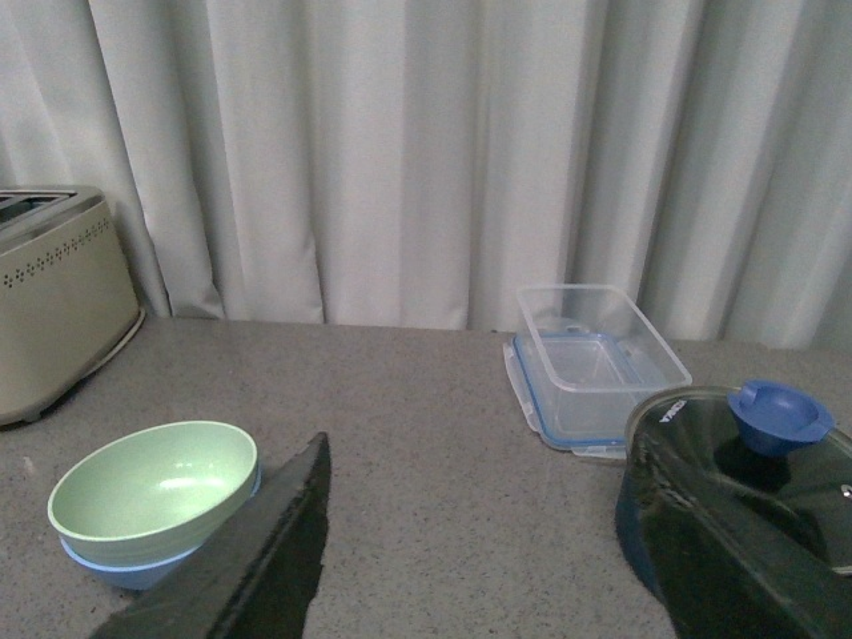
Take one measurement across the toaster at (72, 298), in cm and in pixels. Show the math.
Actual size ≈ 22.4 cm
Opposite edges: (72, 187), (72, 385)
Apparent size = 385 - 187 = 198 px
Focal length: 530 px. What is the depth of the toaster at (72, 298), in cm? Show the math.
Depth = focal length × actual size / apparent size = 530 × 22.4 / 198 = 60.0 cm
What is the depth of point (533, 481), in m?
0.46
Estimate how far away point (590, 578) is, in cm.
37.5
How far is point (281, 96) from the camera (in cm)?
55.4
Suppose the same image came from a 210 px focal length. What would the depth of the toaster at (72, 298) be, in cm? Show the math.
Depth = focal length × actual size / apparent size = 210 × 22.4 / 198 = 23.8 cm
